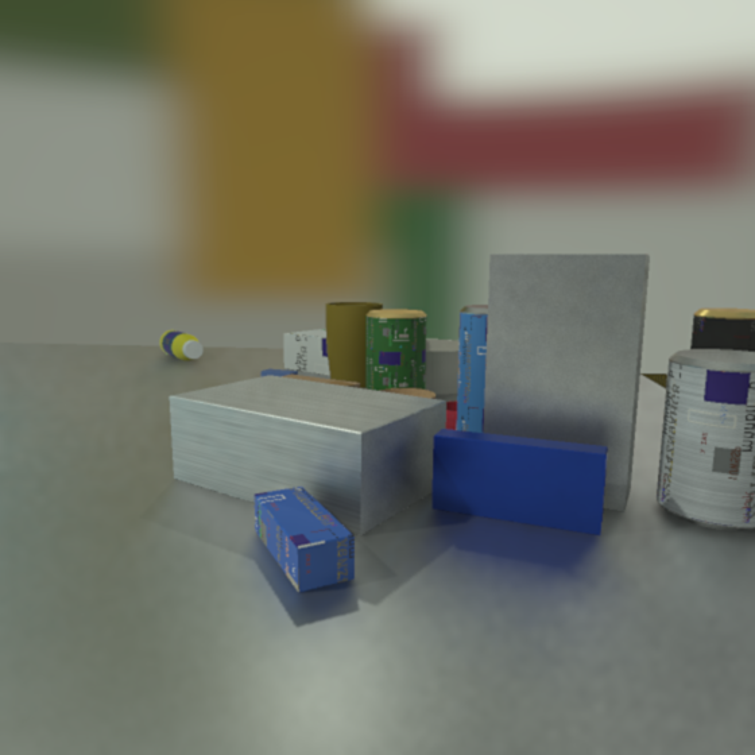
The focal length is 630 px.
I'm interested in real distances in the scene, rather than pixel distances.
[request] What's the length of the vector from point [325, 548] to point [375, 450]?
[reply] 8.5 centimetres
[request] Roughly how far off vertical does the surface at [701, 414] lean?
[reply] 0°
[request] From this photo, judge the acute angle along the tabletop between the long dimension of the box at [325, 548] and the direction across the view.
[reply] 64°
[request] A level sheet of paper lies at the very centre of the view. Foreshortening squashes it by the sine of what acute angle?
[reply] 11°
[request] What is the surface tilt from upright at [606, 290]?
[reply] 0°
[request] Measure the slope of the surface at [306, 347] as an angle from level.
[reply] 90°
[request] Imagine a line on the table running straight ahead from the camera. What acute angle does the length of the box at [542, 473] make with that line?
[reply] 68°
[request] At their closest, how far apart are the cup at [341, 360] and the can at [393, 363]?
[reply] 1.8 centimetres
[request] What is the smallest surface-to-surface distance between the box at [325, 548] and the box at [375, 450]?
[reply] 0.5 centimetres
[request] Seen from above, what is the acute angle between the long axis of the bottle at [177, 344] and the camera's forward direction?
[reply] 35°
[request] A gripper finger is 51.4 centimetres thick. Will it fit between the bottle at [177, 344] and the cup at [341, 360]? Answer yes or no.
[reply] no
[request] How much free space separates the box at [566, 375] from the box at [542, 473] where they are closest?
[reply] 2.8 centimetres
